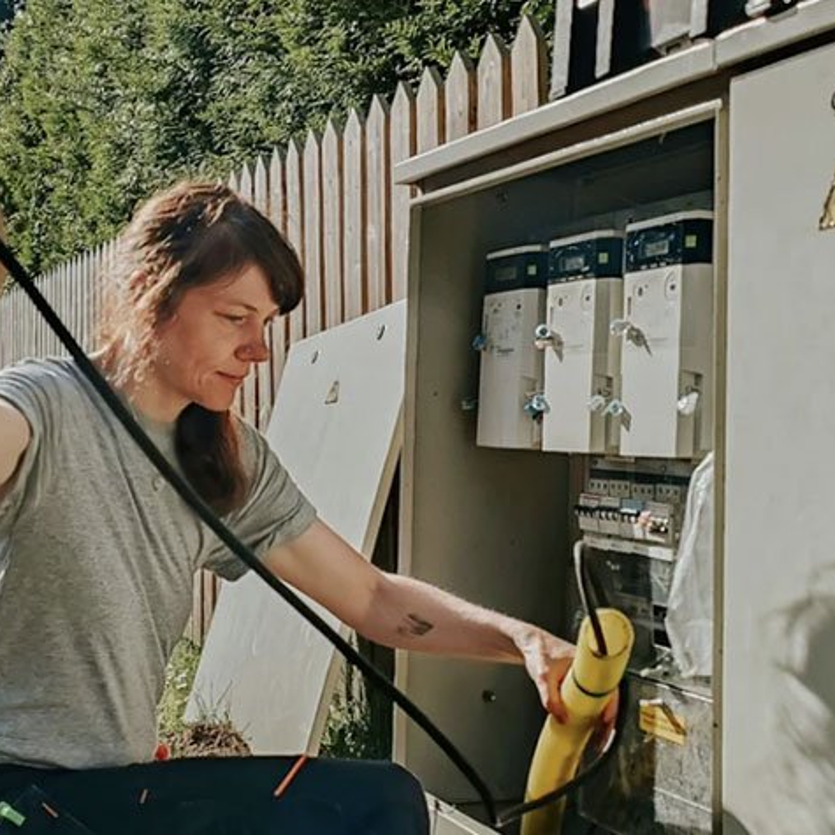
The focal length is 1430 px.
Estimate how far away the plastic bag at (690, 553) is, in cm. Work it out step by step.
Edge pixels: (700, 461), (698, 677)
Physical span ≈ 38.7 cm
Apparent span = √((700 - 698)² + (677 - 461)²) = 216 px
Depth = focal length · physical span / apparent span = 1430 · 38.7 / 216 = 256.2 cm
